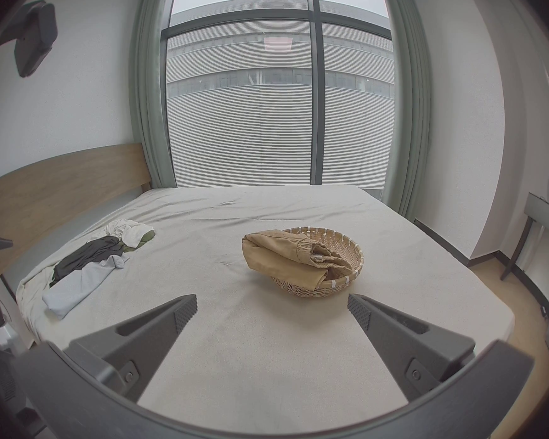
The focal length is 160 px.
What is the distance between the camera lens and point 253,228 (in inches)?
27.54

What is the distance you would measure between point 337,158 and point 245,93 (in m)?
0.996

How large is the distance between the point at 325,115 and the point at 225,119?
2.873 feet

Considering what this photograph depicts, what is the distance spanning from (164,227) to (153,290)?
1.340ft

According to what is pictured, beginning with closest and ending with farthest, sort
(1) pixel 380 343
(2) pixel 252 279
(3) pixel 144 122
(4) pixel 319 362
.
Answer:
(1) pixel 380 343, (4) pixel 319 362, (2) pixel 252 279, (3) pixel 144 122

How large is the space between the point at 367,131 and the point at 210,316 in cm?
166.3

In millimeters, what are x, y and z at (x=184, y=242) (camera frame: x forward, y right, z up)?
(600, -358, -95)

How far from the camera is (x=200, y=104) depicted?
3.962 feet

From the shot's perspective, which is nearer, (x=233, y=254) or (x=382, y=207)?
(x=233, y=254)

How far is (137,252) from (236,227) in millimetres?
435

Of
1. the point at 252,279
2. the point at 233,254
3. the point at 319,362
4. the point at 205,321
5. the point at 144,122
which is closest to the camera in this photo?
the point at 319,362

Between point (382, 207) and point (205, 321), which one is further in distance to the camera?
point (382, 207)

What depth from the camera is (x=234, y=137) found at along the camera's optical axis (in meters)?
1.352

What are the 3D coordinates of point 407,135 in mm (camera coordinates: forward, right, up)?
(1085, 1169, 720)

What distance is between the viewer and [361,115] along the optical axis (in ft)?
3.854

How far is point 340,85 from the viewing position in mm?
1084

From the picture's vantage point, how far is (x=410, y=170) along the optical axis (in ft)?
3.925

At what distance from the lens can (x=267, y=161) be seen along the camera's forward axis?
4.742 feet

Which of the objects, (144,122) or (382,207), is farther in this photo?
(144,122)

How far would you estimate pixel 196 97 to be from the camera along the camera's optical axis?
3.857 ft

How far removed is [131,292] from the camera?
0.362 metres

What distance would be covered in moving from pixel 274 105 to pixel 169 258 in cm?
140.4

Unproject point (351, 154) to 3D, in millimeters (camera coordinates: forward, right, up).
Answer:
(1314, 689, 576)
